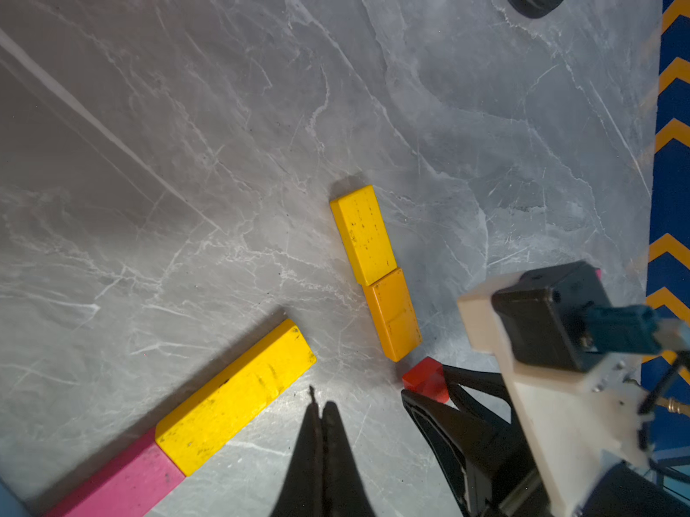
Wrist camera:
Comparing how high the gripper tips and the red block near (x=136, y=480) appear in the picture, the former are higher.
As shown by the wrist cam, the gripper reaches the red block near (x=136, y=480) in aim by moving down.
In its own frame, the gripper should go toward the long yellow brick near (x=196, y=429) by 70 mm left and 64 mm down.
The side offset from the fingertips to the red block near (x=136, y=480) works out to 96 mm left.
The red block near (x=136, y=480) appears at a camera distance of 148 mm.
